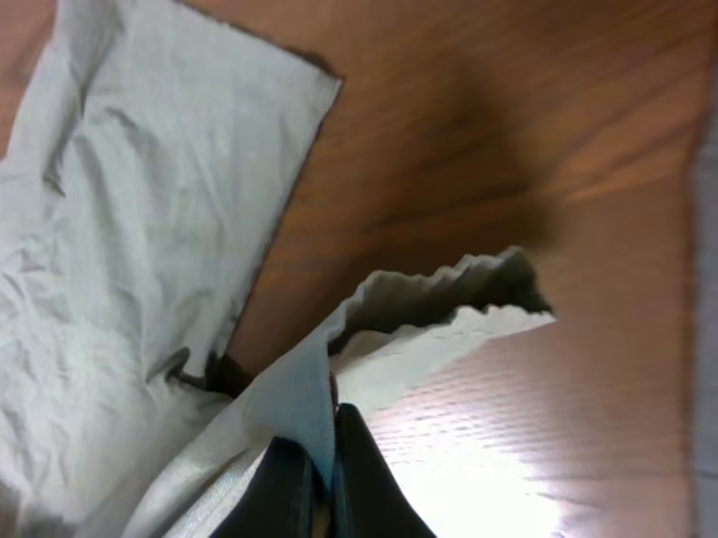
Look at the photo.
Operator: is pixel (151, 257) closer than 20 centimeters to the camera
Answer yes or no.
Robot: no
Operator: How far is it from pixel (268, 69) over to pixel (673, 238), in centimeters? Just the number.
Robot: 27.4
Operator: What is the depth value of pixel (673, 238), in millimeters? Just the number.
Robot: 278
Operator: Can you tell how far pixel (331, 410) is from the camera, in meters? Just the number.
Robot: 0.089
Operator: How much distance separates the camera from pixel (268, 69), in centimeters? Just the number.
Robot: 33.8
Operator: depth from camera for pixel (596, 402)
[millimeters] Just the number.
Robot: 294
